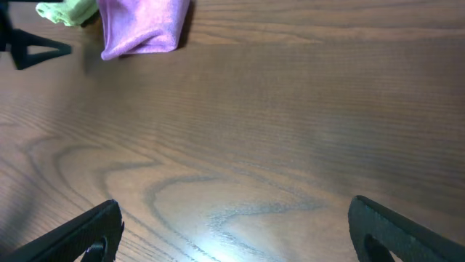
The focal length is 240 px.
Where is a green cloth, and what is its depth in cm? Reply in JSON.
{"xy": [70, 12], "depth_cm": 44.7}
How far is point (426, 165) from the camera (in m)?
0.200
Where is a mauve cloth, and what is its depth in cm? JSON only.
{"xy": [142, 22], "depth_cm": 35.4}
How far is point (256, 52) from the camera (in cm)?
30.5
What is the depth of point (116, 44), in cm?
36.6
